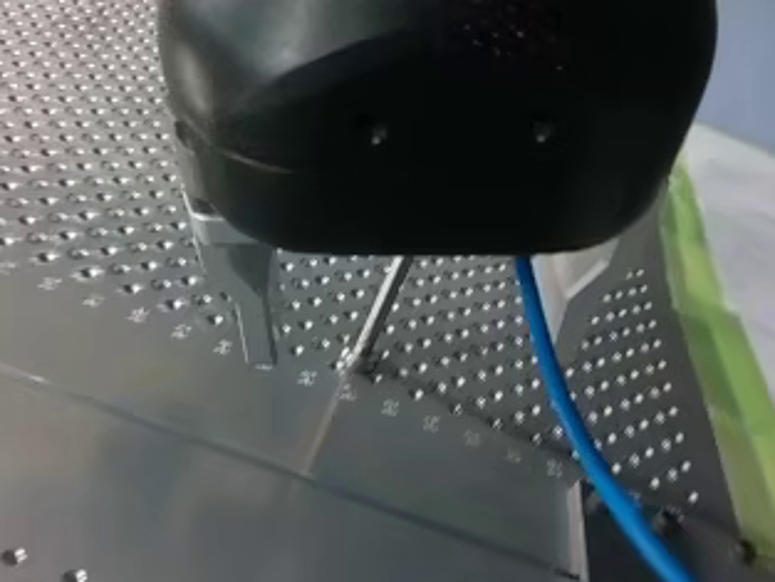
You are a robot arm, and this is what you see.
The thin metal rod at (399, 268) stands 6.0 centimeters high.
